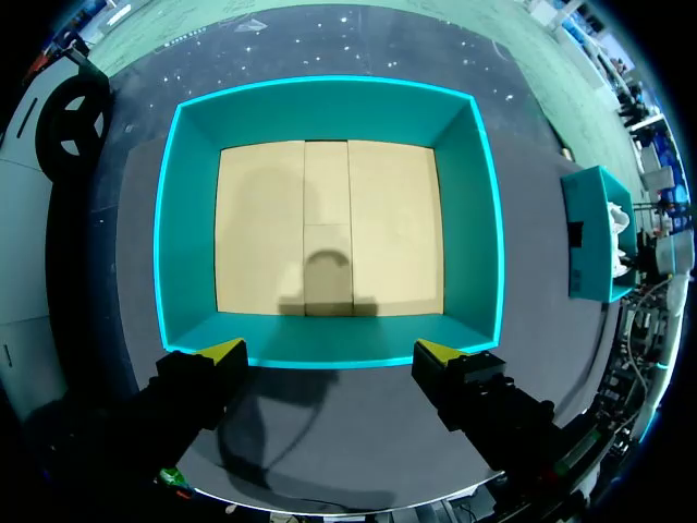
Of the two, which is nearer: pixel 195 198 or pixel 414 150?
pixel 195 198

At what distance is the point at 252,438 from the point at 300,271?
0.35 m

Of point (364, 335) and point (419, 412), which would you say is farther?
point (419, 412)

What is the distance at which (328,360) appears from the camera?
19.8 centimetres

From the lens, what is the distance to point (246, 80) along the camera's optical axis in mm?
312

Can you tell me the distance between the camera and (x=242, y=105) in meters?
0.22

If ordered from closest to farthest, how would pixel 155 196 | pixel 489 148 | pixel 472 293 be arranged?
pixel 489 148 < pixel 472 293 < pixel 155 196

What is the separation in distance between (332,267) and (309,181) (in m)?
0.13

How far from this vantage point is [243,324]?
10.98 inches

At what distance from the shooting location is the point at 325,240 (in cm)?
32.6

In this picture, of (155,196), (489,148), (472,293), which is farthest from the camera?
(155,196)

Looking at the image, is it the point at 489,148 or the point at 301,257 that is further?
the point at 301,257

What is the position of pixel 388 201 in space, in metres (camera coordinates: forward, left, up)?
(0.328, -0.070, 0.088)

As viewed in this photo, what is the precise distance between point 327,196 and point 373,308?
175 mm

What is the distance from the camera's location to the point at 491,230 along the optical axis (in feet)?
0.69

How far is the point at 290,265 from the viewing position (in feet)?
1.06

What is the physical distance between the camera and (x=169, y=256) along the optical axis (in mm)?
207

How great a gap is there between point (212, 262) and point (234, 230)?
60 millimetres

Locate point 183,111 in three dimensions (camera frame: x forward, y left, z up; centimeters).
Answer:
(19.0, 19.5, 18.5)

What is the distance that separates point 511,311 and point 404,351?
11.50 inches

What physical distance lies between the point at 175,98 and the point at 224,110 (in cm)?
28.1

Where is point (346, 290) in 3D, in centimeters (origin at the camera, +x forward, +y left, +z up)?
(32.7, -0.8, -4.2)

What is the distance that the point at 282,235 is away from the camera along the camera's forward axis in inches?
12.74
